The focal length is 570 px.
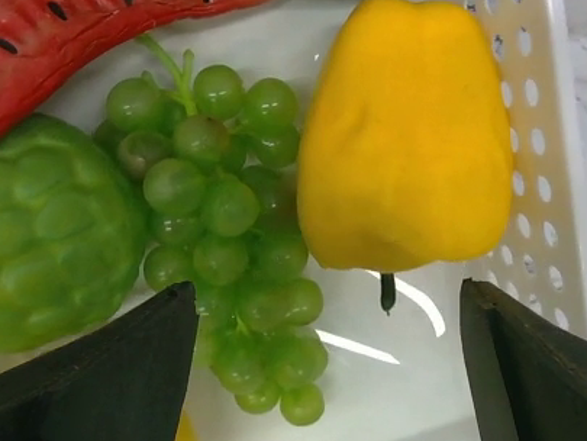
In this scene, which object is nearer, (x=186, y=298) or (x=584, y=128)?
(x=186, y=298)

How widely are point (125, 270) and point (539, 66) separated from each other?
13.7 cm

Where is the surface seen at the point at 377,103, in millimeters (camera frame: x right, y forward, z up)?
(25, 164, 34)

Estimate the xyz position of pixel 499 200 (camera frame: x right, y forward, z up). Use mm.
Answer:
(64, 170, 6)

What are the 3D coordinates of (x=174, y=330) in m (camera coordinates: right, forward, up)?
(-0.027, 0.133, -0.025)

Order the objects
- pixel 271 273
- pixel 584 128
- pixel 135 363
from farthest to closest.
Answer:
pixel 584 128
pixel 271 273
pixel 135 363

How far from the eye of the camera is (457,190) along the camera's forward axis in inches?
6.50

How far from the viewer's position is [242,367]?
0.675 feet

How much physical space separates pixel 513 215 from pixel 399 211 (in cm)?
5.2

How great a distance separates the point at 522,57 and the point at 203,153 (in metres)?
0.102

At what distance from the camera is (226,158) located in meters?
0.196

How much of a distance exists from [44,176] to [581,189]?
151mm

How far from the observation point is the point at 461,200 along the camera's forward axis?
0.166m

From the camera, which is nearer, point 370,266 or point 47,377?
point 47,377

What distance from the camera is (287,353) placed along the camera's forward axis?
0.687 ft

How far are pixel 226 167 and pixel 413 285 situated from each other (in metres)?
0.098

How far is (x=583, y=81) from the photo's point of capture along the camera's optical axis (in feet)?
0.774

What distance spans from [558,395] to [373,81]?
0.111 m

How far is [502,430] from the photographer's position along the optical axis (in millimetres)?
110

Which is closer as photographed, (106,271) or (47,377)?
(47,377)

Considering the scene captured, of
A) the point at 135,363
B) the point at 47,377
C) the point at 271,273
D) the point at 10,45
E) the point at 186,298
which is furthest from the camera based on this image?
the point at 271,273

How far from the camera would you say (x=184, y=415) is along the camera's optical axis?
20.6cm

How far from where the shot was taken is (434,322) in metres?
0.246
